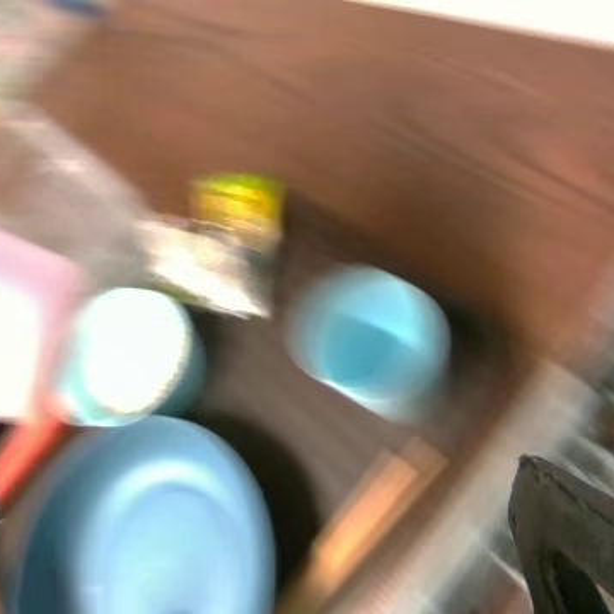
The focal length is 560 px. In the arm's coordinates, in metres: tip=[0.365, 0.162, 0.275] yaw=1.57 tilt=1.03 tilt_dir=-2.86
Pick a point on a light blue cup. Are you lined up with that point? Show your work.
Light blue cup: pixel (369, 335)
Where the gripper would land if lowered straight down: (448, 587)
Gap right in the picture ≈ -0.026 m
Gap up in the picture ≈ 0.144 m
Picture right, in the arm's axes = (cos(yaw), sin(yaw)) = (cos(1.57), sin(1.57)) = (0.001, 1.000)
Picture up, in the arm's axes = (-sin(yaw), cos(yaw)) = (-1.000, 0.001)
Move = gap right × picture right + gap up × picture up = -0.026 × (0.001, 1.000) + 0.144 × (-1.000, 0.001) = (-0.144, -0.026) m
New position = tip + move = (0.365, 0.162) + (-0.144, -0.026) = (0.221, 0.136) m
Length of the move = √((-0.144)² + (-0.026)²) = 0.146 m
Lined up (within 0.02 m)? 0.146 ≥ 0.02, so no
